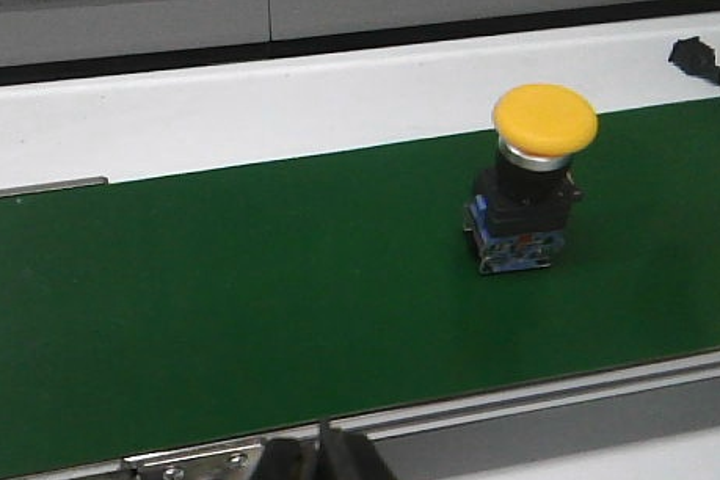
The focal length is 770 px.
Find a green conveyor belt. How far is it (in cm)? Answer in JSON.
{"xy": [203, 306], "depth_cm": 32.6}
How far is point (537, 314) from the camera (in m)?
0.322
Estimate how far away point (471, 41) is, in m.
0.563
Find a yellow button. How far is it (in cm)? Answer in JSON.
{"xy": [543, 118], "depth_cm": 28.2}
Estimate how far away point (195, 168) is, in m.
0.481
